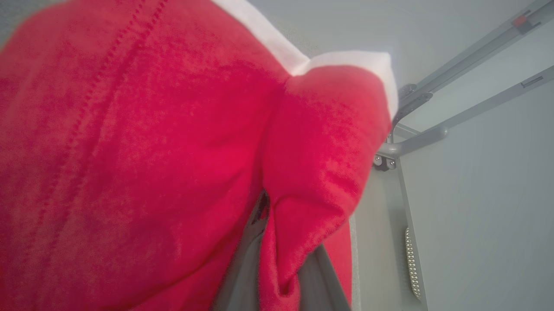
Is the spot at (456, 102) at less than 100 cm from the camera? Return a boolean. true
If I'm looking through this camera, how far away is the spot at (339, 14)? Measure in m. 0.446
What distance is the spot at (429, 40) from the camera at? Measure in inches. 18.6
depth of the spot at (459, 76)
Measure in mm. 536
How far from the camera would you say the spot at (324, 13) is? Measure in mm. 447
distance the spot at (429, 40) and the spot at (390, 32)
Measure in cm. 9.6
